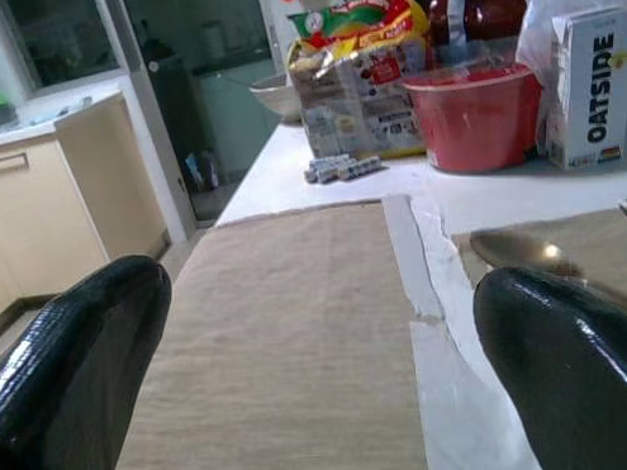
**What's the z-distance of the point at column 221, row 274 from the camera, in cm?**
39.1

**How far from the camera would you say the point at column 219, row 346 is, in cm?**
30.2

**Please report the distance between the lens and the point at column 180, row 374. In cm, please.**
28.5

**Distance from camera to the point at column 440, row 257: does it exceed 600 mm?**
No

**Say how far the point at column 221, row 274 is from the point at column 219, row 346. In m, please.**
0.098

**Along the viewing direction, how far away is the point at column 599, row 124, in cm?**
41.0

